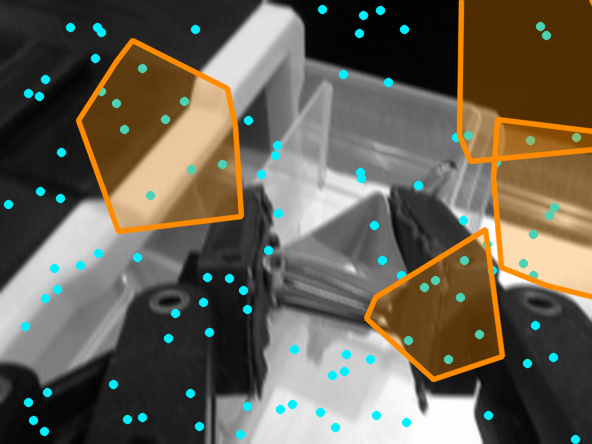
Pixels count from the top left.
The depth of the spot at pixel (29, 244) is 13.2 centimeters.
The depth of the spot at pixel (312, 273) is 10.2 centimeters.
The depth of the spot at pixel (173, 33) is 19.4 centimeters.
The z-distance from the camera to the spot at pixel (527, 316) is 6.9 centimeters.
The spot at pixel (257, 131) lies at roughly 25.8 centimeters from the camera.
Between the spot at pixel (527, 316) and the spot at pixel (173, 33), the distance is 17.8 centimeters.
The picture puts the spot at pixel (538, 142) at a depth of 130.2 centimeters.
